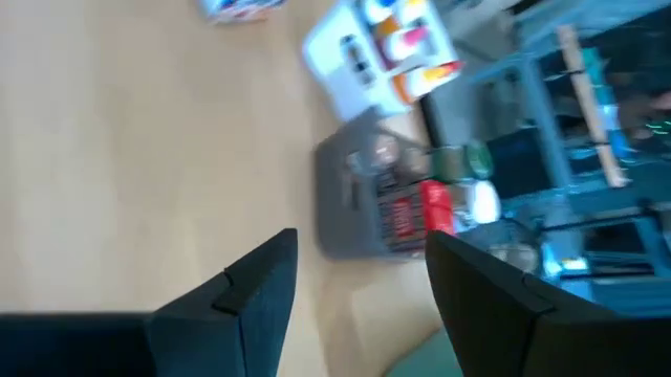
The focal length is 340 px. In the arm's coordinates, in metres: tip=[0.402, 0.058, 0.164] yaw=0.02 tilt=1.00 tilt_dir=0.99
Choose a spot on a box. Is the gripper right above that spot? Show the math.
Box: pixel (236, 15)
Going straight down, the gripper lands at: (174, 290)
Gap right in the picture: about 0.002 m
Gap up in the picture: about 0.243 m
Picture right, in the arm's axes = (cos(yaw), sin(yaw)) = (cos(0.02), sin(0.02)) = (1.000, 0.020)
Picture up, in the arm's axes = (-sin(yaw), cos(yaw)) = (-0.020, 1.000)
Move = gap right * picture right + gap up * picture up = 0.002 * (1.000, 0.020) + 0.243 * (-0.020, 1.000) = (-0.003, 0.243) m
Goal = tip + move = (0.402, 0.058) + (-0.003, 0.243) = (0.399, 0.301) m
Distance to move = sqrt((-0.003)^2 + 0.243^2) = 0.243 m
Lined up (within 0.02 m)? 0.243 >= 0.02, so no
